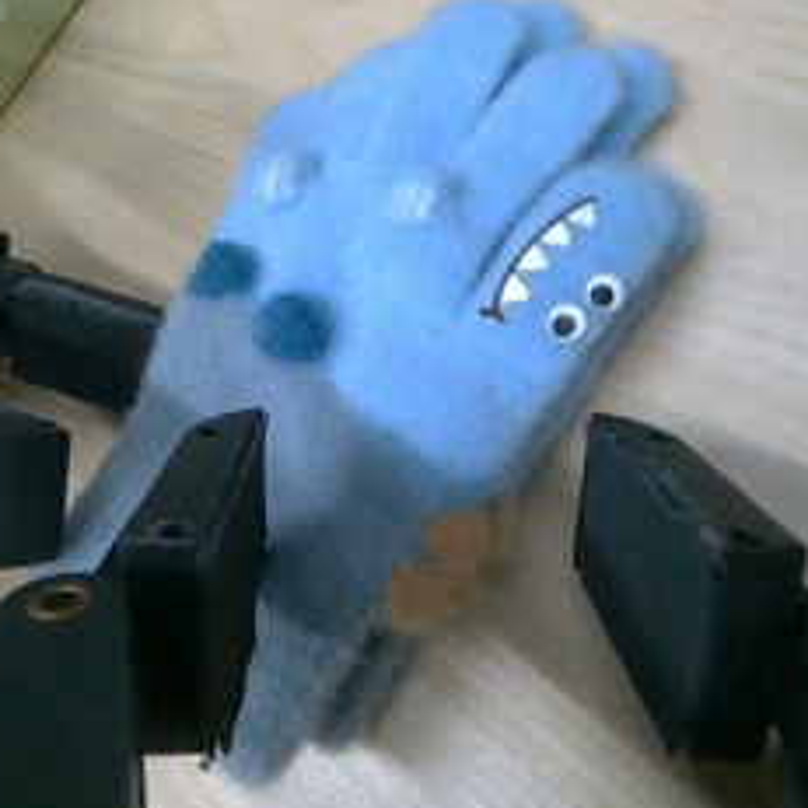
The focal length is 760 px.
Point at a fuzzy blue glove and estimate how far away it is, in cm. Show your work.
Pixel: (449, 239)
Edges: (199, 262), (534, 472)
Apparent size = √((534 - 199)² + (472 - 262)²) = 395 px
Actual size ≈ 7.0 cm
Distance from the camera = focal length · actual size / apparent size = 760 · 7.0 / 395 = 13.5 cm
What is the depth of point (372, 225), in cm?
13.2
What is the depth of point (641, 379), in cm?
11.8
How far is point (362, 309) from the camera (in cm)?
12.8
